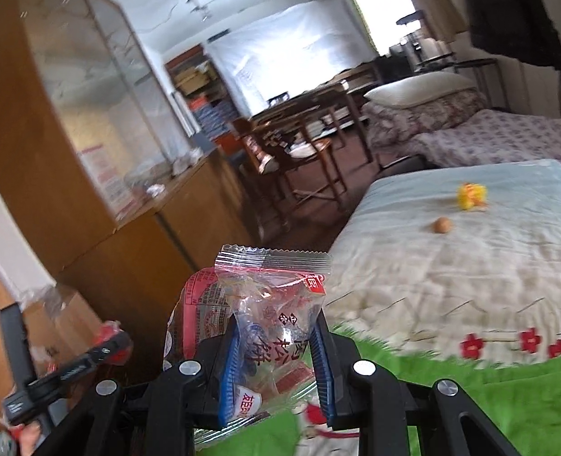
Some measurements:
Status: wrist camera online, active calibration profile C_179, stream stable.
Question: In this picture, how far from the camera is the spot near column 262, row 317? Answer in a sentence.
Answer: The spot near column 262, row 317 has a depth from the camera of 0.10 m.

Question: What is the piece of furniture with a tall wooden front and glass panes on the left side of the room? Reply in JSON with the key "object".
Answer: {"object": "cabinet"}

Question: From the camera, how far is pixel column 309, row 34? Answer in a sentence.
Answer: The camera sees pixel column 309, row 34 at a depth of 3.03 m.

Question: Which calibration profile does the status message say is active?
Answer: C_179

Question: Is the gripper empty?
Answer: No, it is not.

Question: Let me check the distance from pixel column 284, row 205 to the spot near column 262, row 317. Answer in a sentence.
Answer: The real-world distance between pixel column 284, row 205 and the spot near column 262, row 317 is approximately 2.13 m.

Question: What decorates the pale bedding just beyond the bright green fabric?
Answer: It has red flower shapes on it.

